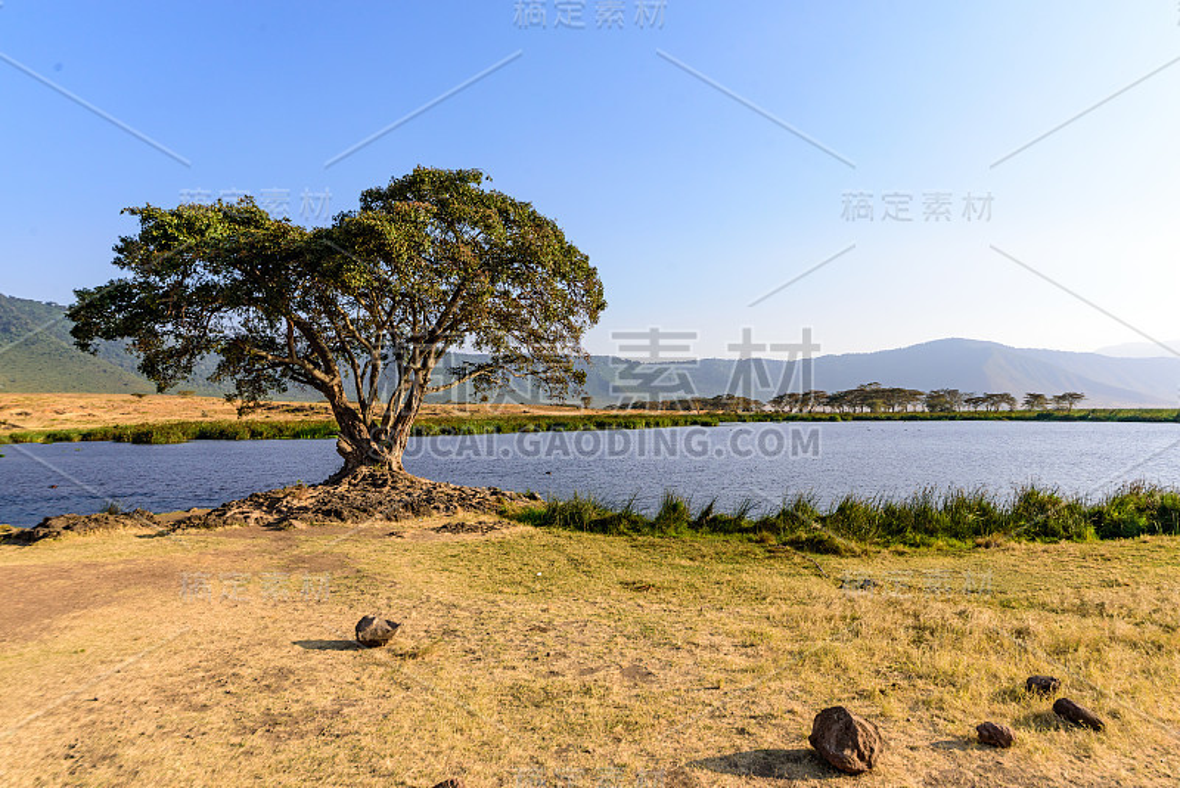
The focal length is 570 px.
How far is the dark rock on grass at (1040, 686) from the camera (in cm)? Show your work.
Edges: (1025, 683), (1060, 686)
Physical size ≈ 33.8 cm
Size in pixels = √((1060 − 1025)² + (686 − 683)²) = 35 px
Distance from the camera = focal length × physical size ÷ size in pixels = 570 × 33.8 ÷ 35 = 550.5 cm
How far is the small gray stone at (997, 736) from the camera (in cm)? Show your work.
Edges: (975, 728), (1014, 737)
Physical size ≈ 32.2 cm
Size in pixels = √((1014 − 975)² + (737 − 728)²) = 40 px
Distance from the camera = focal length × physical size ÷ size in pixels = 570 × 32.2 ÷ 40 = 458.9 cm
